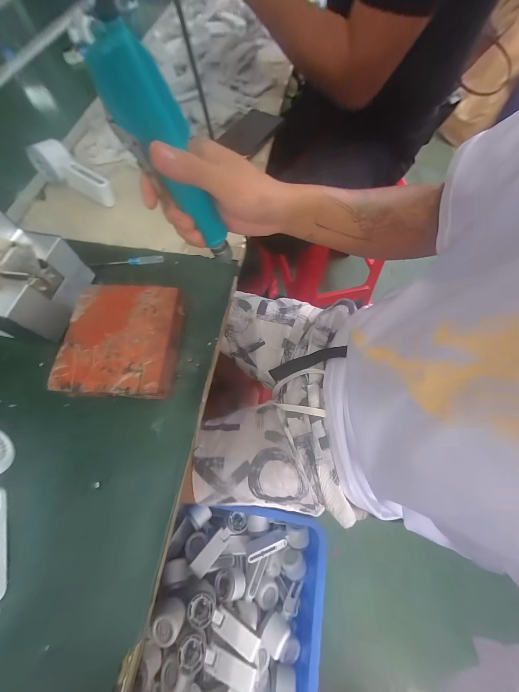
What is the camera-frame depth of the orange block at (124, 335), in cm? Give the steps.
Edges: (62, 342), (180, 341)
True size across the view ≈ 15.4 cm
Apparent size = √((180 − 62)² + (342 − 341)²) = 118 px
Focal length ≈ 250 px
Distance = focal length × true size / apparent size = 250 × 15.4 / 118 = 32.6 cm
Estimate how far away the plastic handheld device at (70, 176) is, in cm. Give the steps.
Edges: (32, 144), (111, 207)
True size across the view ≈ 18.2 cm
Apparent size = √((111 − 32)² + (207 − 144)²) = 101 px
Distance = focal length × true size / apparent size = 250 × 18.2 / 101 = 45.0 cm
